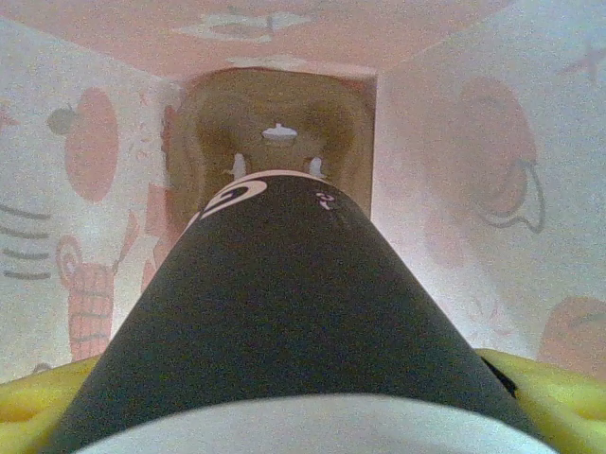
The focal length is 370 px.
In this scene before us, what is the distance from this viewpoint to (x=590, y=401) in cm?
6.8

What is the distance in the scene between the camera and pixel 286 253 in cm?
7.4

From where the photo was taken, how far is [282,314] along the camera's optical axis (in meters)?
0.06

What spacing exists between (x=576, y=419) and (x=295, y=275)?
0.168 ft

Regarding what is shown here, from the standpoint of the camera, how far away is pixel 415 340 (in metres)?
0.06

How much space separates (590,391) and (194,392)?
2.81 inches

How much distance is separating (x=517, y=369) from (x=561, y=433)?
0.051 ft

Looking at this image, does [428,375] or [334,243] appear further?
[334,243]

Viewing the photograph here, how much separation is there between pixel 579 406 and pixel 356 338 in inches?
1.80

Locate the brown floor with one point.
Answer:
[270, 113]

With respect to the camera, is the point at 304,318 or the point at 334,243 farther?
the point at 334,243

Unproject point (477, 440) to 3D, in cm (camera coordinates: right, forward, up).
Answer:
(2.3, 4.7, -2.7)

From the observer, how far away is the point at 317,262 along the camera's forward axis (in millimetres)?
72

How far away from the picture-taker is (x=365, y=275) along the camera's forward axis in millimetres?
71

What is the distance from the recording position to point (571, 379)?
7.1cm

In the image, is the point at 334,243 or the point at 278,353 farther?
the point at 334,243

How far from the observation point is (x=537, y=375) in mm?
73

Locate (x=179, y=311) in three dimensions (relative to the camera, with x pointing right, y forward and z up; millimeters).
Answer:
(-20, 64, -14)
